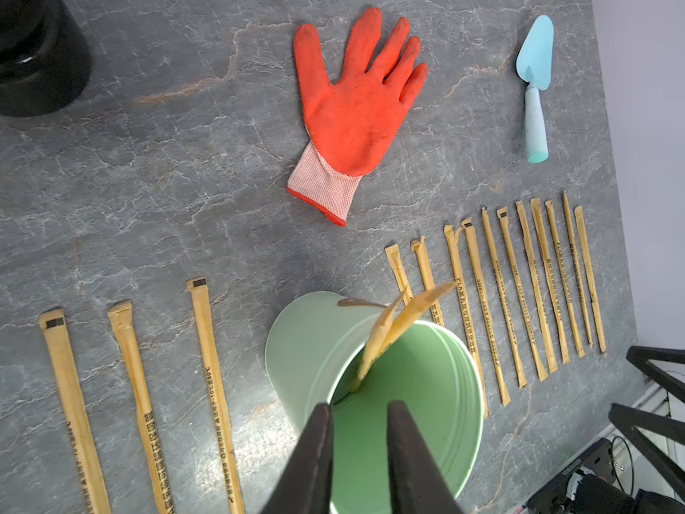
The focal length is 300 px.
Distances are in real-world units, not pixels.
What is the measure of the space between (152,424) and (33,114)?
23.0 cm

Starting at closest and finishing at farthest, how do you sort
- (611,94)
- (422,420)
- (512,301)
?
(422,420) < (512,301) < (611,94)

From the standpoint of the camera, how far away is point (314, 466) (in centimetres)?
6.8

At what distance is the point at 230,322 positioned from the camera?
0.27m

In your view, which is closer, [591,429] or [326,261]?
[326,261]

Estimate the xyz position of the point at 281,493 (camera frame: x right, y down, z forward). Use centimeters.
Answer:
(-1.2, 4.5, 6.2)

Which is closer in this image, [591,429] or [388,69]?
[388,69]

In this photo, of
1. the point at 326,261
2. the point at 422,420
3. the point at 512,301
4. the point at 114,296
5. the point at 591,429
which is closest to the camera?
the point at 422,420

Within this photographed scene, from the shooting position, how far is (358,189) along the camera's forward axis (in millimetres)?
319

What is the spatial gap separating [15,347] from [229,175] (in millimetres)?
186

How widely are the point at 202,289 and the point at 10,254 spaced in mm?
123

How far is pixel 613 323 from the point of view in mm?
499

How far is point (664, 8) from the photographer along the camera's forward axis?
1.441 feet

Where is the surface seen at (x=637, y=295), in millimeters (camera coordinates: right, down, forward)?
(535, 65, 521)

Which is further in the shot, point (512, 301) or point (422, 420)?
point (512, 301)

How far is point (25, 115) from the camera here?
21.9cm

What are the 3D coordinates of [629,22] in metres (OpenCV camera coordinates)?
(0.481, -0.369, 0.472)

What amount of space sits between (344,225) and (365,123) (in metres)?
0.10

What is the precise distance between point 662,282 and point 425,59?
54.2 cm

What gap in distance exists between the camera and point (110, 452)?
0.780 feet

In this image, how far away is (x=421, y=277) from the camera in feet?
1.14

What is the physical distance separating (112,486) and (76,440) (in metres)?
0.04

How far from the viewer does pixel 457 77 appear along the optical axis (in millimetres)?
374
